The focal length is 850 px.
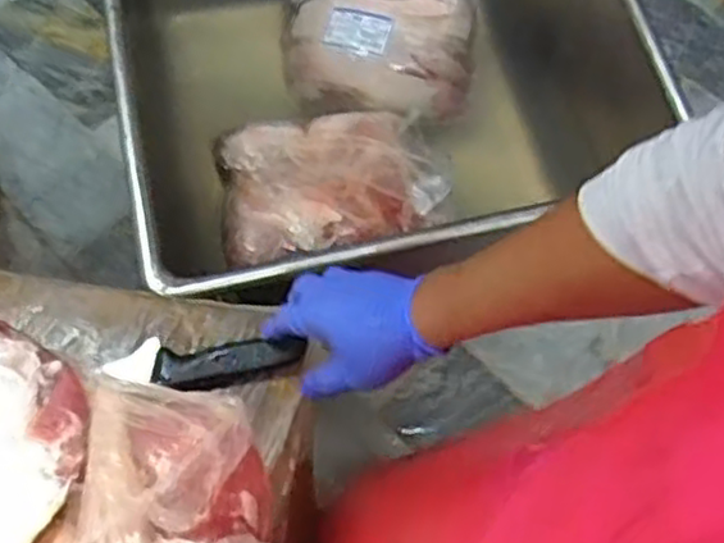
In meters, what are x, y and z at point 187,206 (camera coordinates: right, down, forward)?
(-0.285, -0.110, 1.379)

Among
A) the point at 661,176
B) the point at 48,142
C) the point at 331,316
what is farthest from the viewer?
the point at 48,142

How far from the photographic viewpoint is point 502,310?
0.568 metres

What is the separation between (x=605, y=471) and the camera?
0.981 feet

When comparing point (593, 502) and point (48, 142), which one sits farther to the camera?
point (48, 142)

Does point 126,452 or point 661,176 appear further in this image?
point 126,452

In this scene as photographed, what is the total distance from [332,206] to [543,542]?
90.9cm

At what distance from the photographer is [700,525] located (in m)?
0.242

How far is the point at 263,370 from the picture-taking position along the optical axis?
751 millimetres

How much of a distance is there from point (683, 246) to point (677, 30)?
1506mm

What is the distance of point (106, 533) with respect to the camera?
1.670 feet

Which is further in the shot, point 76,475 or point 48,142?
point 48,142

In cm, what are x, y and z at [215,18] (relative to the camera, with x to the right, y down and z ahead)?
(-24.2, -41.8, 134.3)

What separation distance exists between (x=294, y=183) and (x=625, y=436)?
0.926 meters

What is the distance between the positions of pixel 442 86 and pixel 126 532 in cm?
93.0

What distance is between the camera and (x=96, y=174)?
5.218 feet

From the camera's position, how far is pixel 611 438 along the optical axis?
1.013 ft

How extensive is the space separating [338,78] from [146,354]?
0.677 metres

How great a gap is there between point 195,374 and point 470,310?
27.5cm

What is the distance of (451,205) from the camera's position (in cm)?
120.7

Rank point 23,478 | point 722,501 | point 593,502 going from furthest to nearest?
point 23,478, point 593,502, point 722,501

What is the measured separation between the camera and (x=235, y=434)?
56.0 centimetres

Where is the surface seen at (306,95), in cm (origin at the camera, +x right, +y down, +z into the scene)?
(-8.8, -28.1, 130.7)
